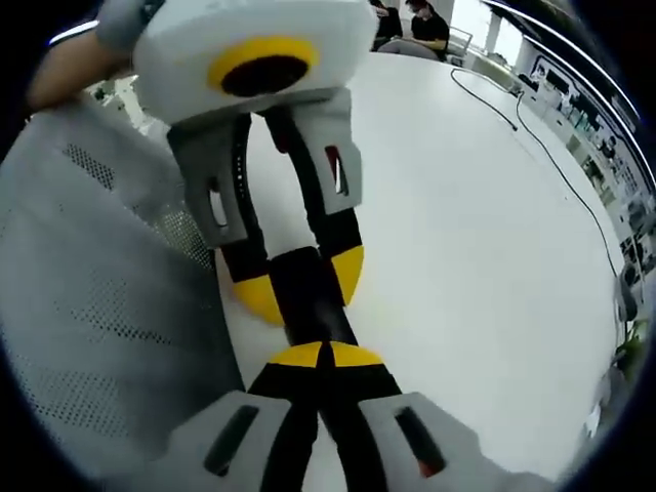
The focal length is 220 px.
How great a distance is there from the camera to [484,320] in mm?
141

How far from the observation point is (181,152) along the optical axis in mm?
74

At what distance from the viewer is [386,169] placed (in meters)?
0.214

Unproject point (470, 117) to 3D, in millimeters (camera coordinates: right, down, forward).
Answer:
(288, -254, 298)

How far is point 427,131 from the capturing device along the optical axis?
0.836ft

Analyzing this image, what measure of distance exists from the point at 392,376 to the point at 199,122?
5.11 inches

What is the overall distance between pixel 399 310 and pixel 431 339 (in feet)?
0.118

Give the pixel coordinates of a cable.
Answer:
(544, 149)

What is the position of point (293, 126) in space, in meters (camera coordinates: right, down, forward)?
(-0.015, -0.055, 0.088)

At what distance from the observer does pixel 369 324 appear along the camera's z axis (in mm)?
146

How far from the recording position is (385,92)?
1.032ft

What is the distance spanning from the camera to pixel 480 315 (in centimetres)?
14.3

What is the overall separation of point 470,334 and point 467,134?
0.307m

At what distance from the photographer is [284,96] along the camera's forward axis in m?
0.072

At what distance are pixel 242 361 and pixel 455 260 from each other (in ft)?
0.633

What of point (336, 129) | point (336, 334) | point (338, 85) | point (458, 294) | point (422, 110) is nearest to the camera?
point (338, 85)

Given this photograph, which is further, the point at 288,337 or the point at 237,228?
the point at 288,337

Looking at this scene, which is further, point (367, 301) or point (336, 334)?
point (367, 301)
